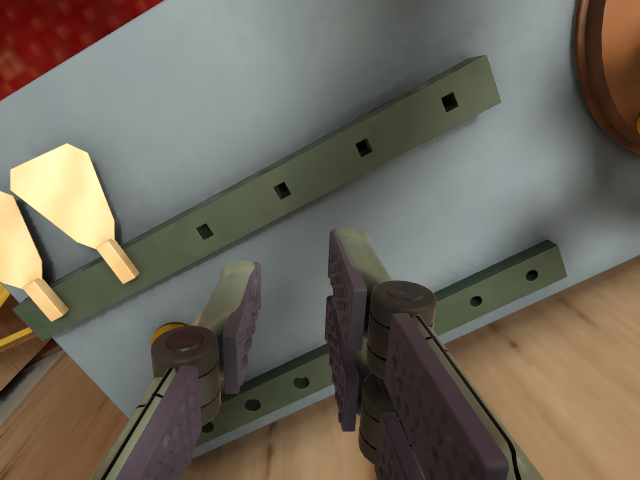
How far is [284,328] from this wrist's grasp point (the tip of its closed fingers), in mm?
264

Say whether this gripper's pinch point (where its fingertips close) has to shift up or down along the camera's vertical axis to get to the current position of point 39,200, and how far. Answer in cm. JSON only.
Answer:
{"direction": "up", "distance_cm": 5.1}

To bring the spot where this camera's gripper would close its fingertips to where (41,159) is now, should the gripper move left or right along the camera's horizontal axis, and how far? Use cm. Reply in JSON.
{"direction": "left", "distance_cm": 19.1}

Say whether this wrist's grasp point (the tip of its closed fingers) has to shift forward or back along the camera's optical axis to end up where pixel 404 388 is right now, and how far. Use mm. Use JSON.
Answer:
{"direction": "back", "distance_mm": 54}

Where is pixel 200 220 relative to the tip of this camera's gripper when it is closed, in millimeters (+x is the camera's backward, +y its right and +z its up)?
(-180, -85, 38)

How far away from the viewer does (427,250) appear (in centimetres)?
36.3

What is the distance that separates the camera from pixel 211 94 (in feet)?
0.997

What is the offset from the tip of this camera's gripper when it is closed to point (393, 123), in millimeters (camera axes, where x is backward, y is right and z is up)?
(-163, 63, 108)

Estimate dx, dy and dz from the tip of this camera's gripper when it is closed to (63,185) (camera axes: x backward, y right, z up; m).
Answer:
(-0.161, -0.180, 0.062)

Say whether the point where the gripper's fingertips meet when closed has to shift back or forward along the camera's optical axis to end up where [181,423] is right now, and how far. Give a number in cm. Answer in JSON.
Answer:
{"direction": "back", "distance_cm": 5.2}

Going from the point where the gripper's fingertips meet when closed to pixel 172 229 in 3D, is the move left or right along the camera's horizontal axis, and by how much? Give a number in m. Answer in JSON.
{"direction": "left", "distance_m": 0.107}

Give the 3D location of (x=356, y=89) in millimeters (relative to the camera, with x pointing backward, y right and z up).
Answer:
(-309, 29, 118)

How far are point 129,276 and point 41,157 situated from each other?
10.4cm

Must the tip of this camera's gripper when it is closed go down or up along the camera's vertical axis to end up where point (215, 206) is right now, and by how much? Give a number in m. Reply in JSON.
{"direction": "up", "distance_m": 0.048}

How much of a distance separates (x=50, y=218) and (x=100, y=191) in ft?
0.126

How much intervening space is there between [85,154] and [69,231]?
5.9 centimetres

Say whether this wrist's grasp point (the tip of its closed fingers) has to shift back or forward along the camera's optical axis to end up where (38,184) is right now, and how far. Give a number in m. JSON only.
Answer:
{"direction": "forward", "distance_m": 0.154}

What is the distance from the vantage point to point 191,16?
285 millimetres

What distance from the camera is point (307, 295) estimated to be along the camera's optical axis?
0.372 meters

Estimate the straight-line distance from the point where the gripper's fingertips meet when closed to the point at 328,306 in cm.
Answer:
2.0
